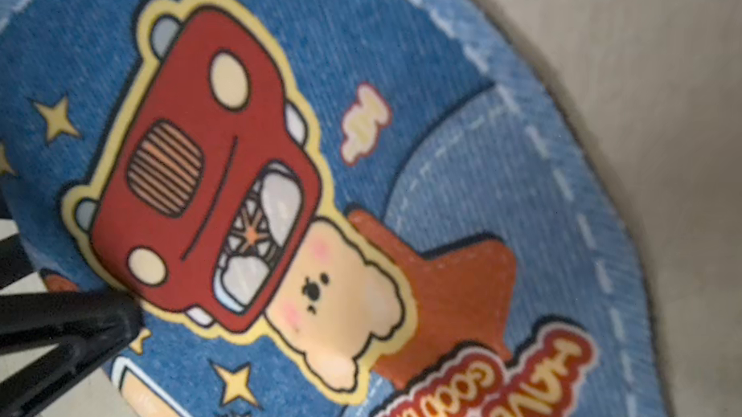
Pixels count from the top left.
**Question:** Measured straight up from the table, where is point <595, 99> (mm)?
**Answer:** 0 millimeters

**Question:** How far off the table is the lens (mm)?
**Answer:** 69 millimeters

